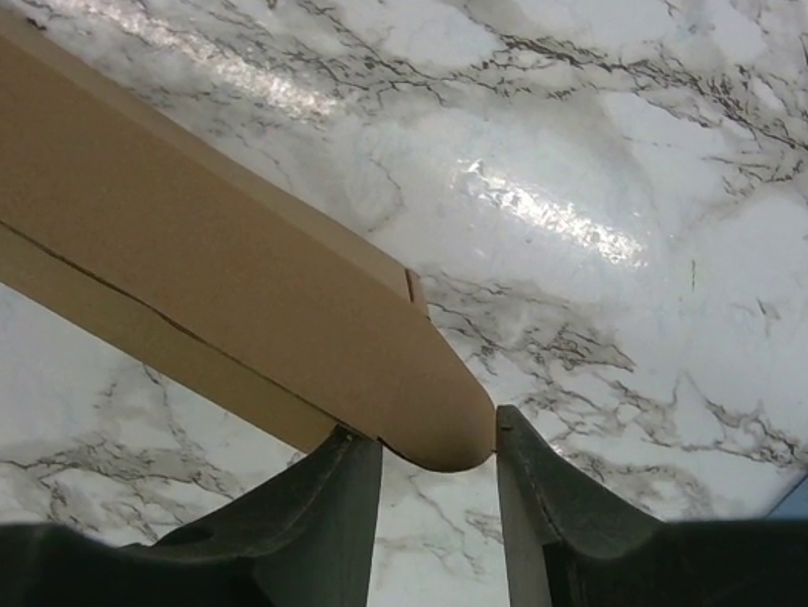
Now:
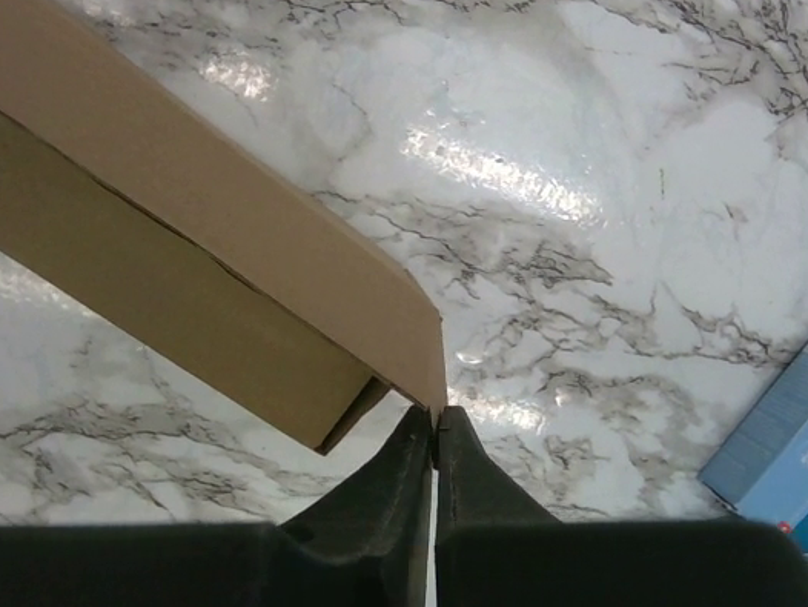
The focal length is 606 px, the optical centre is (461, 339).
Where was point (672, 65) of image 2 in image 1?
[711, 159]
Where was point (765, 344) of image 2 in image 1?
[791, 445]
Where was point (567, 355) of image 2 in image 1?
[582, 438]
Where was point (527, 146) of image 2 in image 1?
[558, 229]
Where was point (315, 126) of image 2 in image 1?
[349, 197]
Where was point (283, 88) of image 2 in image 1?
[322, 159]
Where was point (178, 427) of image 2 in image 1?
[190, 474]
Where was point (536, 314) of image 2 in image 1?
[554, 395]
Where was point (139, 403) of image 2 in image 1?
[154, 447]
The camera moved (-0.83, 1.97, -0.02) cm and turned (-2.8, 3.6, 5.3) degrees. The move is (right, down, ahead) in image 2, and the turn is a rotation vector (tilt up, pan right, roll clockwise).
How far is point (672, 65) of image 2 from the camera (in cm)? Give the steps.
Same point in image 1: (711, 159)
Lens distortion: small
Corrected for the turn = (711, 159) rotated by (2.8, -3.6, -5.3) degrees = (653, 110)
Disparity in y = 110 - 65 = 45 px
Pixels from centre = 110 - 339 = -229 px
Depth = (focal length * move down - pixels from centre * move ahead) / disparity = (606 * 1.97 - (-229) * (-0.02)) / 45 = (1193.82 - 4.58) / 45 = 1189.24 / 45 = 26.4 cm
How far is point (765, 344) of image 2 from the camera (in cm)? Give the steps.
Same point in image 1: (791, 445)
Lens distortion: small
Corrected for the turn = (791, 445) rotated by (2.8, -3.6, -5.3) degrees = (748, 384)
Disparity in y = 384 - 344 = 40 px
Pixels from centre = 384 - 339 = 45 px
Depth = (focal length * move down - pixels from centre * move ahead) / disparity = (606 * 1.97 - 45 * (-0.02)) / 40 = (1193.82 - (-0.9)) / 40 = 1194.72 / 40 = 29.9 cm
